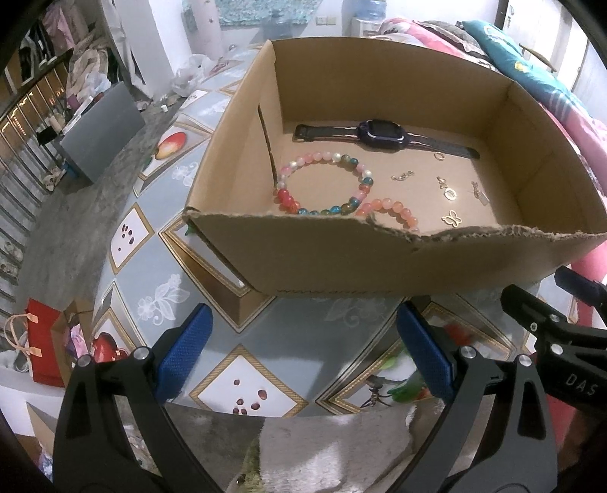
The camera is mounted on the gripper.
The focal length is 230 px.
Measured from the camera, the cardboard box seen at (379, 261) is 9.6 cm away.
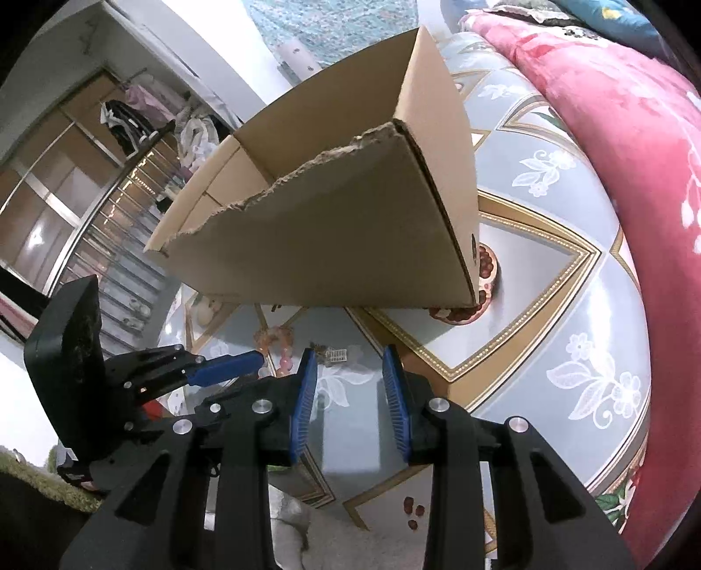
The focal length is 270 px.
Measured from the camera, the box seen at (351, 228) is 10.4 cm away.
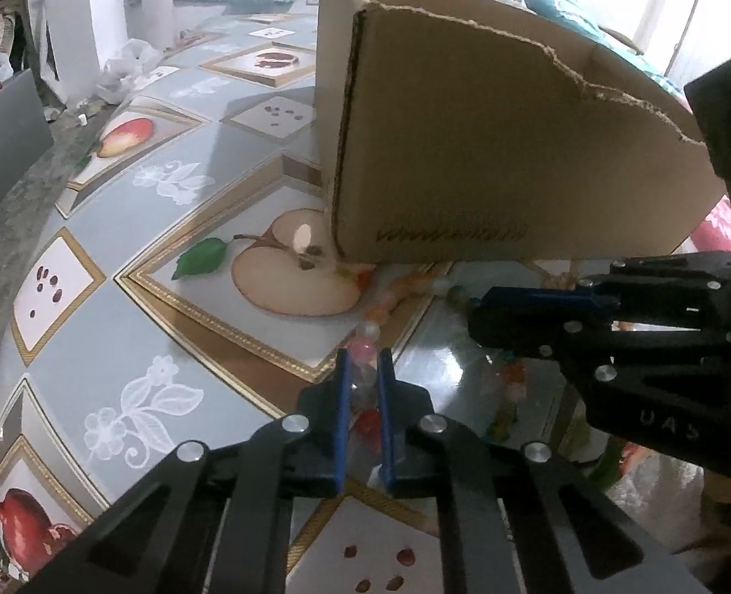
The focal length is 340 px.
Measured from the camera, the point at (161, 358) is 12.3 cm away.
